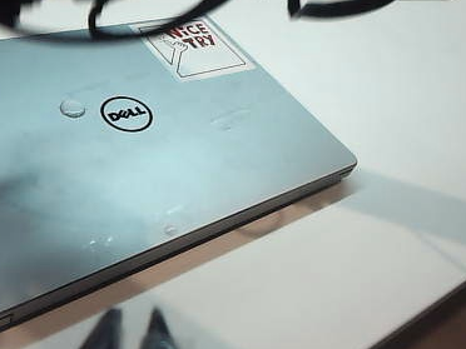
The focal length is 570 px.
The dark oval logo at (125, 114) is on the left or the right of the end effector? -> The dark oval logo at (125, 114)? left.
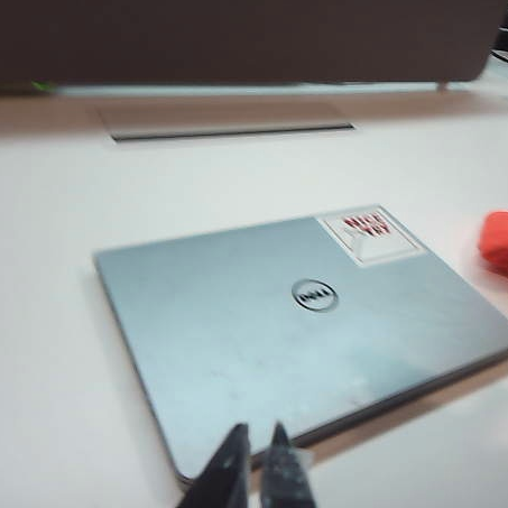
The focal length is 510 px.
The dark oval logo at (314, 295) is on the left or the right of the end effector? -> The dark oval logo at (314, 295)? right.
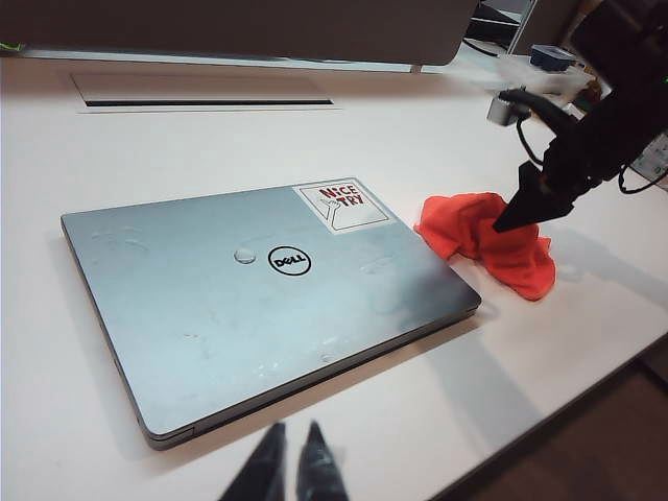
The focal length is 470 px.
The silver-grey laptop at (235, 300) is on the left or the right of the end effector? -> The silver-grey laptop at (235, 300)? left.
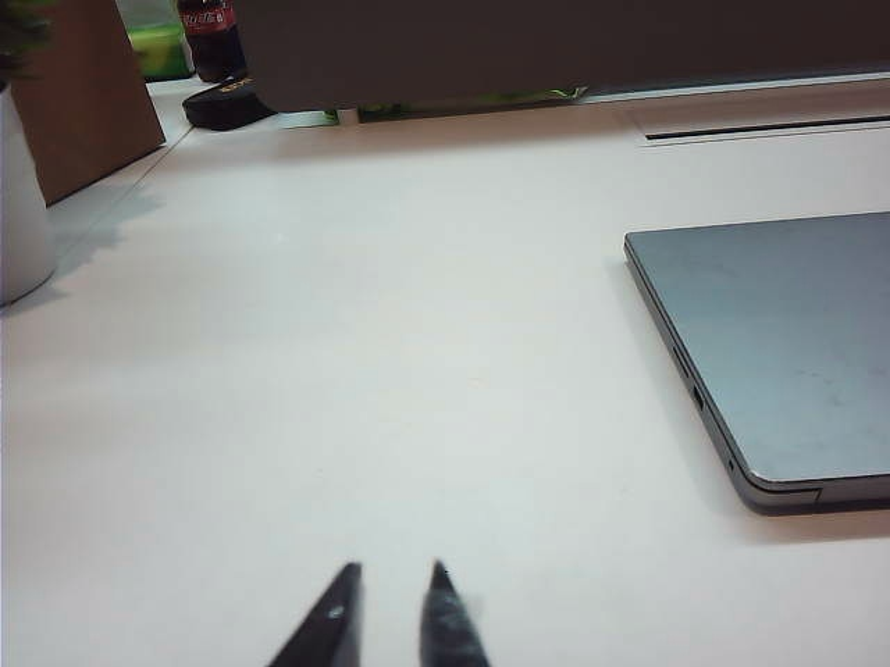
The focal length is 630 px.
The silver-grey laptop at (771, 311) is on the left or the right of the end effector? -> The silver-grey laptop at (771, 311)? right.
